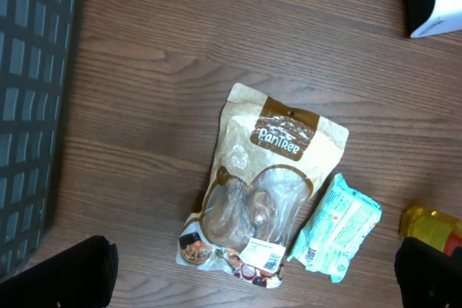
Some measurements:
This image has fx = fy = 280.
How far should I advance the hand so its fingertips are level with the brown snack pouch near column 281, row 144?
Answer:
The brown snack pouch near column 281, row 144 lies ahead of the gripper tips, along the gripper axis, by 238 mm.
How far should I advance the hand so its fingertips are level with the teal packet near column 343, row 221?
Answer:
The teal packet near column 343, row 221 lies ahead of the gripper tips, along the gripper axis, by 198 mm.
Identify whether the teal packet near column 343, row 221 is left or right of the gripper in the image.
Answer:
To center on the teal packet near column 343, row 221, the arm must translate right.
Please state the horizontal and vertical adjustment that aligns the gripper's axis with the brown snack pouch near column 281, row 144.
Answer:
Aligning the claw with the brown snack pouch near column 281, row 144 in the tool frame takes 41 mm to the right and 64 mm down.
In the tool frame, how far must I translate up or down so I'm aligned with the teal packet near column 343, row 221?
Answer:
The up/down move of the end effector in its own frame that lines it up with the teal packet near column 343, row 221 is 149 mm down.
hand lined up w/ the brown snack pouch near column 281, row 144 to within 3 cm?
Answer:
nope
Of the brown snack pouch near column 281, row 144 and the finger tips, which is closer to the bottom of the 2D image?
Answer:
The finger tips are nearer the bottom of the 2D image than the brown snack pouch near column 281, row 144.
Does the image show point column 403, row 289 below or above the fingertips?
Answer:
Point column 403, row 289 appears below the fingertips in the image.
